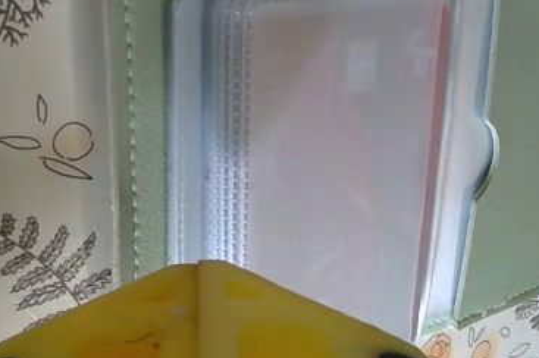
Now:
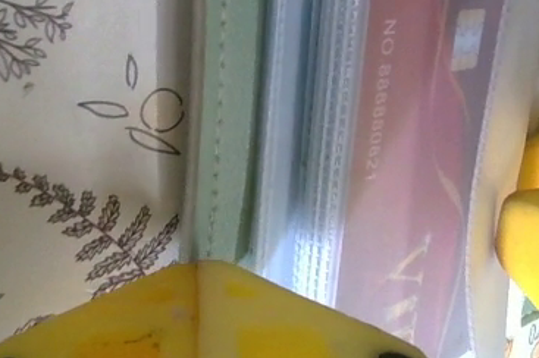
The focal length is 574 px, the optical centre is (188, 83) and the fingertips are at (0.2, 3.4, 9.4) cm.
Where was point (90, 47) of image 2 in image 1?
[1, 90]
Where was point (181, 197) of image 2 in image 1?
[96, 216]
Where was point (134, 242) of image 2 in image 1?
[54, 258]
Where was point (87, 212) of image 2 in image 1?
[8, 232]
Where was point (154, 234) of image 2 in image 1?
[73, 250]
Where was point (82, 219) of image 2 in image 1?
[4, 238]
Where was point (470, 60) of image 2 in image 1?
[367, 84]
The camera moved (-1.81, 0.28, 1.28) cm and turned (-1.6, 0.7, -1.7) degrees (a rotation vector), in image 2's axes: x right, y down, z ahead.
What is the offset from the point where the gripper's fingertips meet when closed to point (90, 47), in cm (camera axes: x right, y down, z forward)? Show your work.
Match in image 1: (1, 90)
Lens distortion: small
Corrected for the turn = (1, 90) rotated by (1.6, -0.7, 1.7) degrees = (-7, 68)
Parallax in x = -7 - 90 = -97 px
Pixels from centre = -7 - 188 = -195 px
Depth = (focal length * move right - pixels from centre * move ahead) / parallax = (574 * (-1.81) - (-195) * 1.28) / (-97) = (-1038.94 - (-249.6)) / (-97) = -789.34 / (-97) = 8.1 cm
Right of the camera = (x - centre x) * depth / focal length = (90 - 188) * 8.1 / 574 = -1.4 cm
Down from the camera = (y - centre y) * depth / focal length = (47 - 83) * 8.1 / 574 = -0.5 cm
Offset = (right, down, depth) - fingertips = (-1.4, -0.5, 8.1) - (0.2, 3.4, 9.4) = (-1.6, -3.9, -1.3) cm
Would the fingertips close on that exact spot? no
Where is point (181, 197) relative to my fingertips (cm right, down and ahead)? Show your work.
Match in image 1: (96, 216)
Lens distortion: small
Corrected for the turn = (96, 216) rotated by (1.6, -0.7, 1.7) degrees = (86, 197)
Parallax in x = 86 - 181 = -95 px
Pixels from centre = 86 - 188 = -102 px
Depth = (focal length * move right - pixels from centre * move ahead) / parallax = (574 * (-1.81) - (-102) * 1.28) / (-95) = (-1038.94 - (-130.56)) / (-95) = -908.38 / (-95) = 9.6 cm
Right of the camera = (x - centre x) * depth / focal length = (181 - 188) * 9.6 / 574 = -0.1 cm
Down from the camera = (y - centre y) * depth / focal length = (197 - 83) * 9.6 / 574 = 1.9 cm
Offset = (right, down, depth) - fingertips = (-0.1, 1.9, 9.6) - (0.2, 3.4, 9.4) = (-0.3, -1.5, 0.2) cm
Would the fingertips close on that exact spot? maybe
